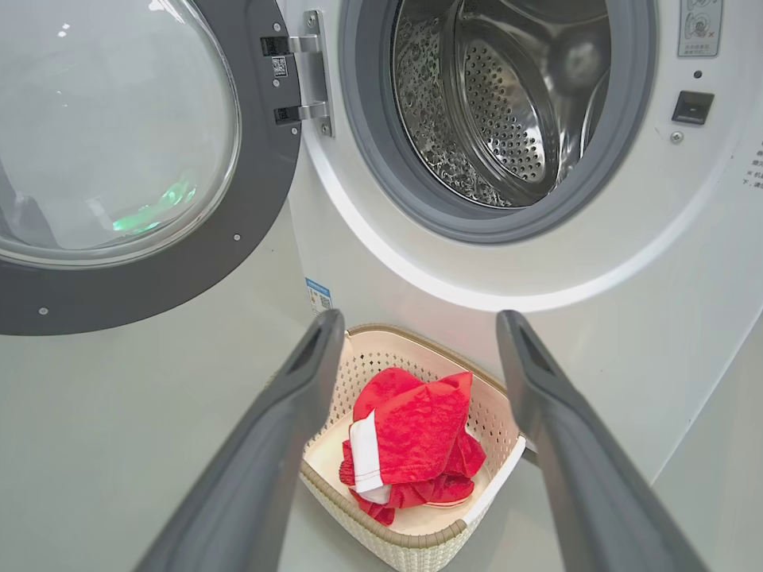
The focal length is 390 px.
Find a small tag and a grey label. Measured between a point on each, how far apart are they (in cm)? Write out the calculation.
Small tag: at (278, 67), depth ≈ 42.1 cm
Grey label: at (699, 28), depth ≈ 24.2 cm
Difference in the image plane ≈ 34.2 cm
Depth difference = 42.1 - 24.2 = 17.9 cm
Distance = sqrt(difference in the image plane^2 + depth difference^2) = sqrt(34.2^2 + 17.9^2) = 38.6 cm
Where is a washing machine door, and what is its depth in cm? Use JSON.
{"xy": [95, 295], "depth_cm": 38.2}
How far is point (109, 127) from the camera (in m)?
0.339
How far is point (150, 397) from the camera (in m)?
0.652
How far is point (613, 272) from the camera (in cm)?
34.9
